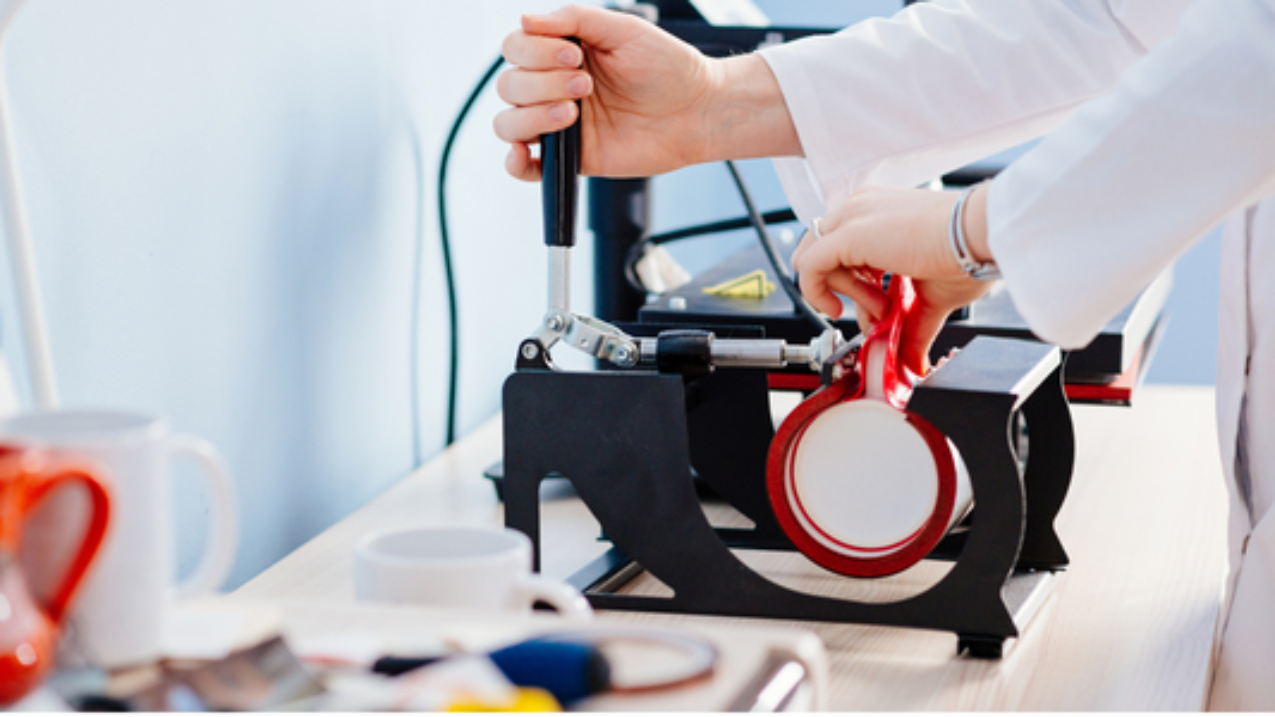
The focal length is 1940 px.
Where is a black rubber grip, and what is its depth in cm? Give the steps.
Location: (560, 182)
Edge pixels: (558, 244), (572, 39)
Apparent span = sqrt((572 - 558)^2 + (244 - 39)^2) = 205 px
Physical span: about 13.9 cm
Depth = focal length * physical span / apparent span = 1940 * 13.9 / 205 = 131.5 cm
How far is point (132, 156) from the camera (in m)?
1.227
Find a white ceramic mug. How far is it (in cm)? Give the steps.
Location: (458, 570)
Edge pixels: (355, 558), (587, 601)
Apparent span = sqrt((587 - 355)^2 + (601 - 558)^2) = 236 px
Physical span: about 11.2 cm
Depth = focal length * physical span / apparent span = 1940 * 11.2 / 236 = 92.1 cm
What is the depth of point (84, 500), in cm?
83.4
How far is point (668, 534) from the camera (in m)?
1.237
